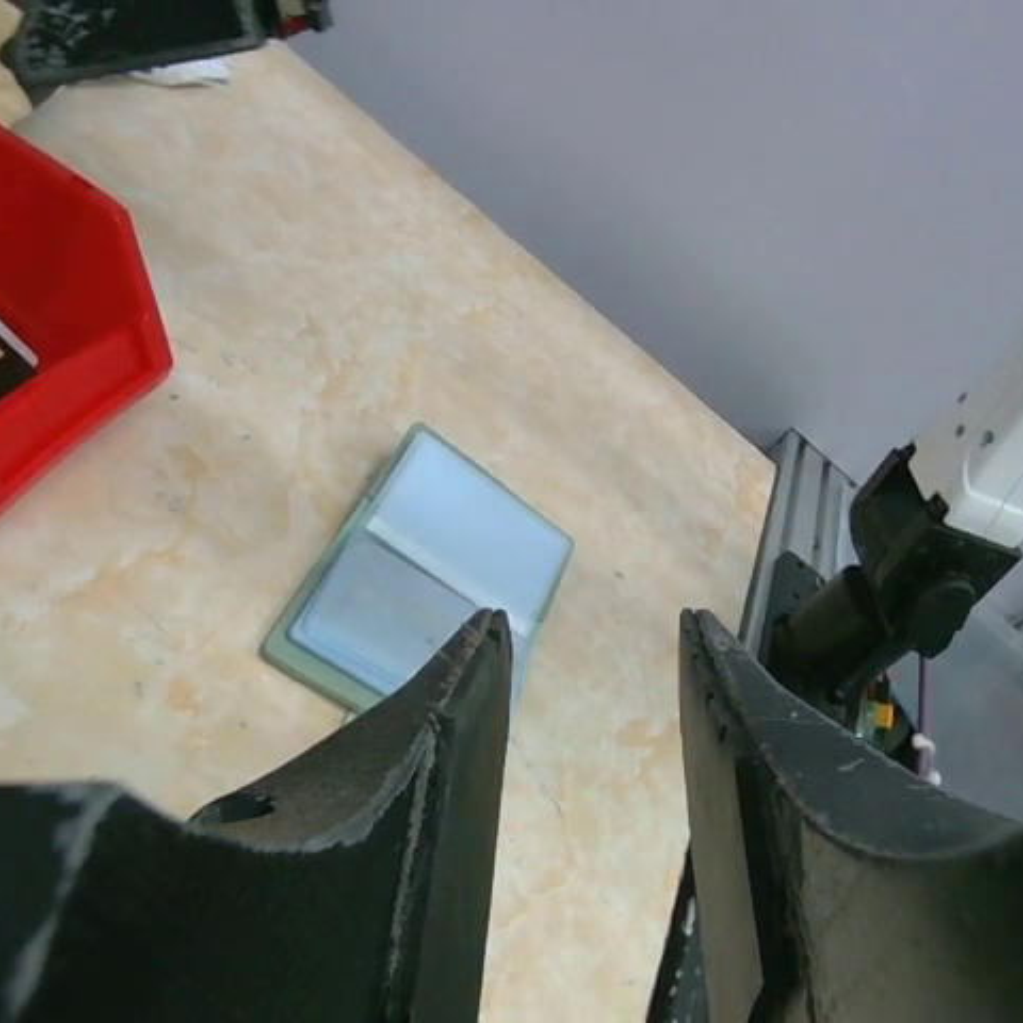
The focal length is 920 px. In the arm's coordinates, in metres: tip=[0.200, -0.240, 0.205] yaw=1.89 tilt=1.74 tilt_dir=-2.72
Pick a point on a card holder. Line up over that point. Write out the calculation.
Card holder: pixel (423, 559)
Where the gripper would land: below the picture
Gap right in the picture ~ 0.026 m
Gap up in the picture ~ 0.210 m
Picture right, in the arm's axes = (cos(yaw), sin(yaw)) = (cos(1.89), sin(1.89)) = (-0.314, 0.949)
Picture up, in the arm's axes = (-sin(yaw), cos(yaw)) = (-0.949, -0.314)
Move = gap right * picture right + gap up * picture up = 0.026 * (-0.314, 0.949) + 0.210 * (-0.949, -0.314) = (-0.207, -0.041) m
Goal = tip + move = (0.200, -0.240) + (-0.207, -0.041) = (-0.007, -0.281) m
Length of the move = sqrt((-0.207)**2 + (-0.041)**2) = 0.211 m
Already lined up (within 0.02 m)? 0.211 >= 0.02, so no
